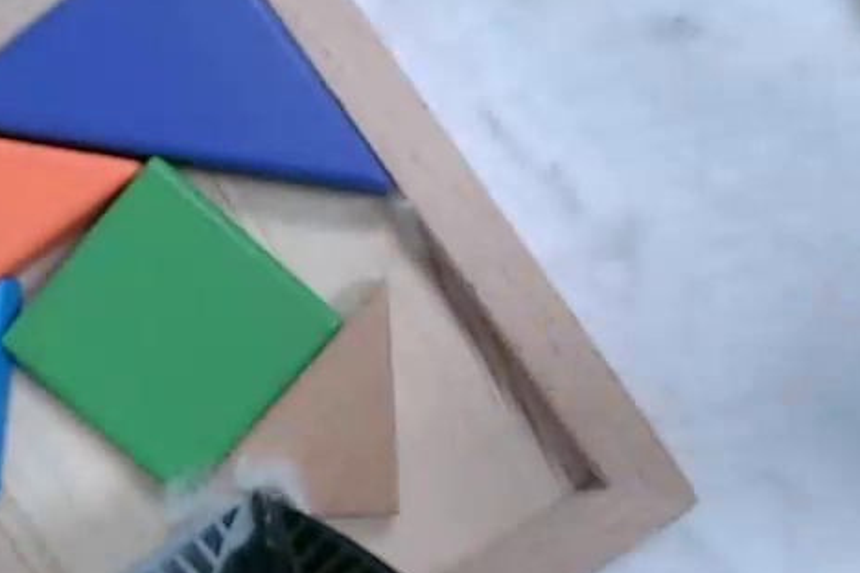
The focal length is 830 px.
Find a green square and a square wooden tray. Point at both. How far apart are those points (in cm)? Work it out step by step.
Green square: pixel (166, 341), depth ≈ 11.7 cm
Square wooden tray: pixel (533, 367), depth ≈ 11.8 cm
Difference across the image ≈ 5.2 cm
Depth difference = 11.8 − 11.7 = 0.1 cm
Total distance = √(difference across the image² + depth difference²) = √(5.2² + 0.1²) = 5.2 cm
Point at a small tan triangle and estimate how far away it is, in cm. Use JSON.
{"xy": [339, 420], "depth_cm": 12.3}
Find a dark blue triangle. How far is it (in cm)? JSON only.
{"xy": [174, 63], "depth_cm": 11.4}
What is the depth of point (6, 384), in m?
0.123
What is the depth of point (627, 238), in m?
0.123
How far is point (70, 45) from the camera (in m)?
0.114
